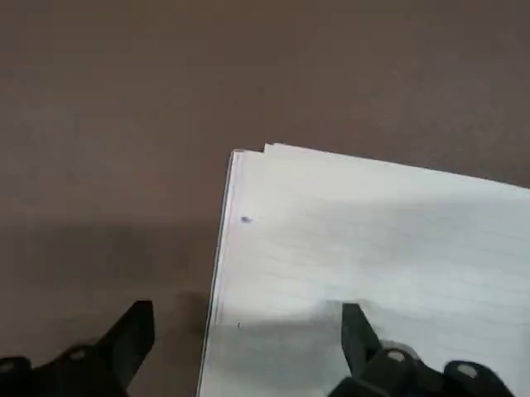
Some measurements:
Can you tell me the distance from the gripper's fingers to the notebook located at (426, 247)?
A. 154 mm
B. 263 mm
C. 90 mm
C. 90 mm
